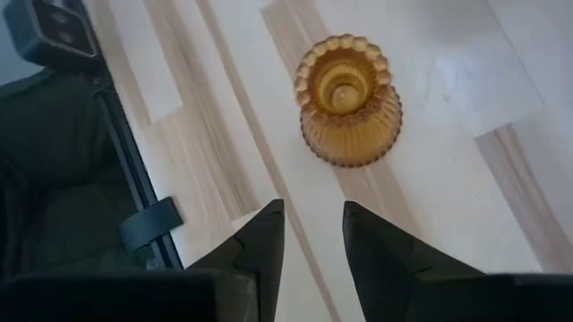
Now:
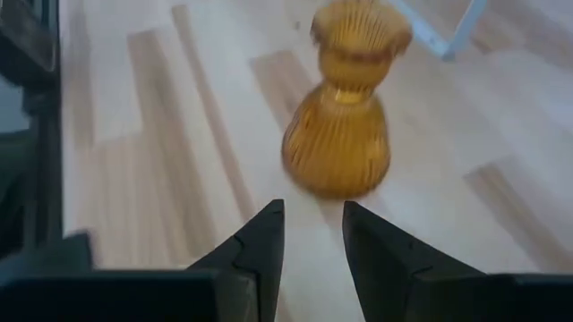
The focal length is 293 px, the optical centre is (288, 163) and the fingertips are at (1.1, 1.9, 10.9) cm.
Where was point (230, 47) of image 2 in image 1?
out of view
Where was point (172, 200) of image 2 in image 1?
[221, 173]
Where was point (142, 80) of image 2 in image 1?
[169, 51]
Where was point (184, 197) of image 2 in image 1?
[229, 170]
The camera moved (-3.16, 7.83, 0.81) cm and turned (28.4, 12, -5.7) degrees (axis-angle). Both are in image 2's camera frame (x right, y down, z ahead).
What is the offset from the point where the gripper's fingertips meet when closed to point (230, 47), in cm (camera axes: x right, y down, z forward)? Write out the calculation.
Match in image 1: out of view, so can't triangulate
Estimated depth: about 23.9 cm
Right of the camera = (x - centre x) * depth / focal length = (230 - 288) * 23.9 / 293 = -4.7 cm
Down from the camera = (y - centre y) * depth / focal length = (47 - 163) * 23.9 / 293 = -9.5 cm
From the fingertips = (right, down, depth) - fingertips = (-4.7, -9.5, 23.9) - (1.1, 1.9, 10.9) = (-5.8, -11.4, 13.0) cm
If I closed now, would that point be between the fingertips? no
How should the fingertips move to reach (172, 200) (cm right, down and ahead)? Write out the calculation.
Match in image 1: (221, 173)
Lens distortion: small
With the camera's turn undone = (221, 173) rotated by (-28.4, -12, 5.7) degrees = (125, 330)
Shift in y = 330 - 200 = 130 px
Pixels from centre = 330 - 163 = 167 px
Depth = (focal length * move down - pixels from centre * move ahead) / shift = (293 * 7.83 - 167 * 0.81) / 130 = (2294.19 - 135.27) / 130 = 2158.92 / 130 = 16.6 cm
Right of the camera = (x - centre x) * depth / focal length = (172 - 288) * 16.6 / 293 = -6.6 cm
Down from the camera = (y - centre y) * depth / focal length = (200 - 163) * 16.6 / 293 = 2.1 cm
From the fingertips = (right, down, depth) - fingertips = (-6.6, 2.1, 16.6) - (1.1, 1.9, 10.9) = (-7.7, 0.2, 5.7) cm
If I closed now, would that point be between the fingertips? no
